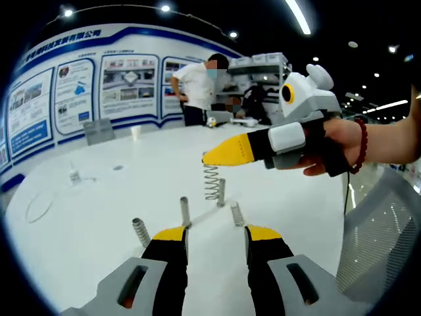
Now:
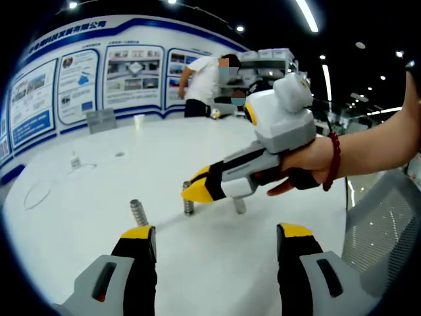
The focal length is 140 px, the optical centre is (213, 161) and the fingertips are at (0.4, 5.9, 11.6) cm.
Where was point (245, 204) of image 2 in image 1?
[243, 216]
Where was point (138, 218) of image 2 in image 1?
[140, 235]
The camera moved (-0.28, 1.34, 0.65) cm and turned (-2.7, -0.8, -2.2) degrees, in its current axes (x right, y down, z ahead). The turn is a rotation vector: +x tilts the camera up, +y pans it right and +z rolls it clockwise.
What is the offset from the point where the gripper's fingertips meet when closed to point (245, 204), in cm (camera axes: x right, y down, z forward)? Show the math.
Same point in image 1: (243, 216)
Lens distortion: small
Corrected for the turn = (243, 216) rotated by (2.7, 0.8, 2.2) degrees = (243, 210)
Shift in y = 210 − 204 = 6 px, too small to triangulate
Depth ≈ 23.8 cm
Right of the camera ≈ 5.8 cm
Down from the camera ≈ 7.8 cm
From the fingertips = (right, down, depth) − fingertips = (5.8, 7.8, 23.8) − (0.4, 5.9, 11.6) = (5.4, 1.9, 12.2) cm
Is that point where the fingertips would close? no
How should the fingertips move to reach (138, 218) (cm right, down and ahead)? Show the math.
Same point in image 1: (140, 235)
Lens distortion: too large to triangulate
Depth ≈ 14.8 cm
Right of the camera ≈ -9.5 cm
Down from the camera ≈ 7.2 cm
From the fingertips = (right, down, depth) − fingertips = (-9.5, 7.2, 14.8) − (0.4, 5.9, 11.6) = (-9.9, 1.3, 3.2) cm
Is that point where the fingertips would close? no
